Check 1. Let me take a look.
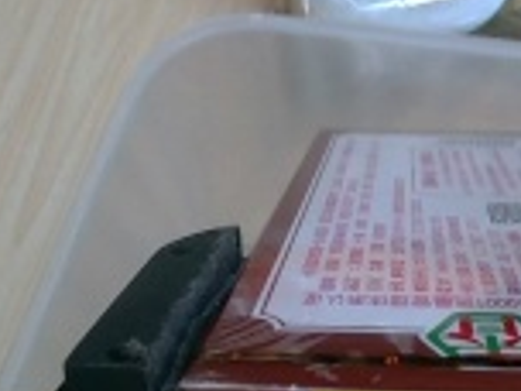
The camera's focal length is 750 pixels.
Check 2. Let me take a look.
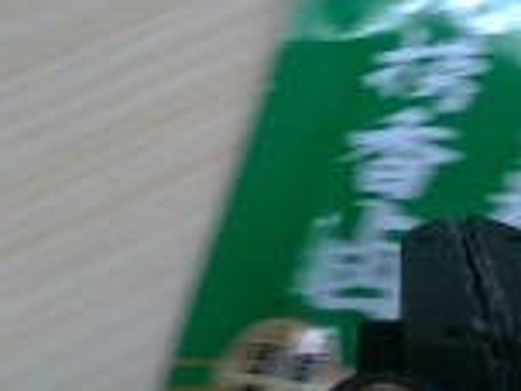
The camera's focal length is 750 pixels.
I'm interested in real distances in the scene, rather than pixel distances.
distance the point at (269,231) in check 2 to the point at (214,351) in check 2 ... 0.030 m
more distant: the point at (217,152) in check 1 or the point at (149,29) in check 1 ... The point at (149,29) in check 1
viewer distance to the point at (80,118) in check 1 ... 0.286 m
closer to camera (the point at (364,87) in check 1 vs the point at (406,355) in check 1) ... The point at (406,355) in check 1
